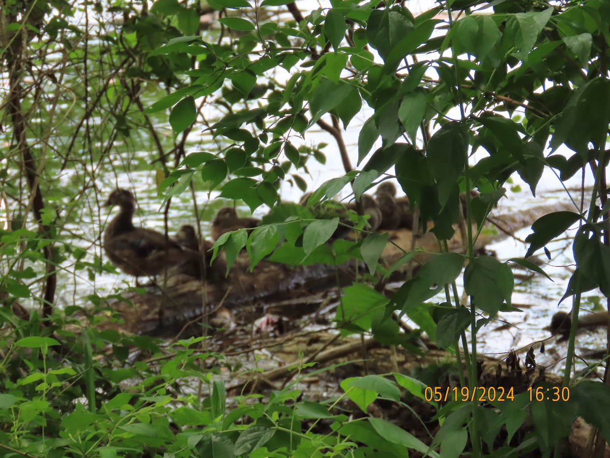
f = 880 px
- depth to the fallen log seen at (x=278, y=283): 11 feet
